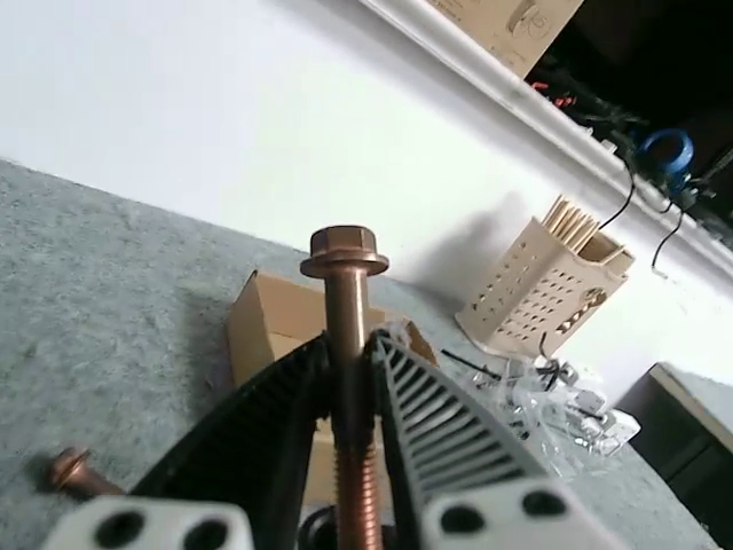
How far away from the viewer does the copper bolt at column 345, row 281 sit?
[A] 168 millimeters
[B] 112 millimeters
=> [B]
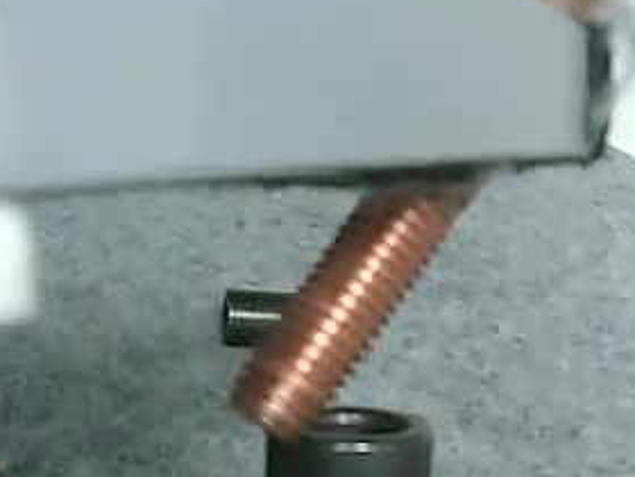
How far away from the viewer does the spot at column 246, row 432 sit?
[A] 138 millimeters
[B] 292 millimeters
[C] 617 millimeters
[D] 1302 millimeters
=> [B]
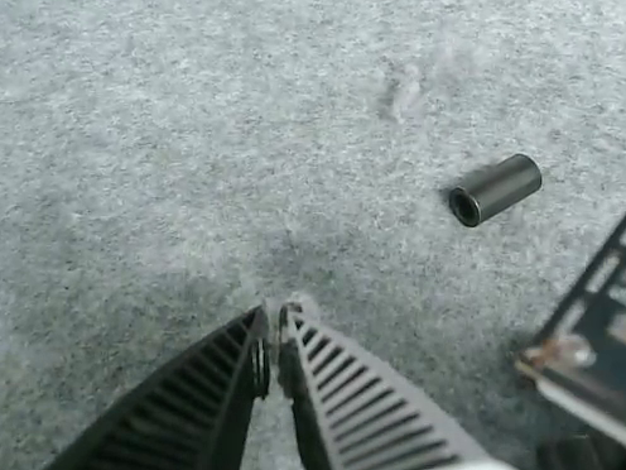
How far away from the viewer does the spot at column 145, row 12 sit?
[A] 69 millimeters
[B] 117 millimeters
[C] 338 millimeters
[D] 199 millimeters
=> [C]
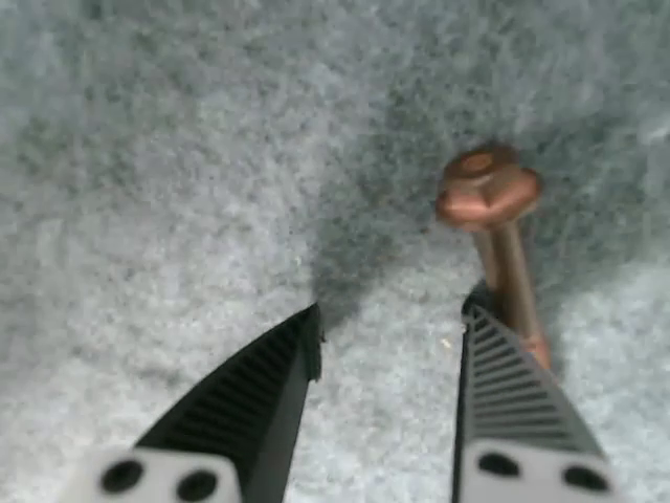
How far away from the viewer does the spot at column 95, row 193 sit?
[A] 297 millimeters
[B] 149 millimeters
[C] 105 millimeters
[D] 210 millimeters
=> [C]
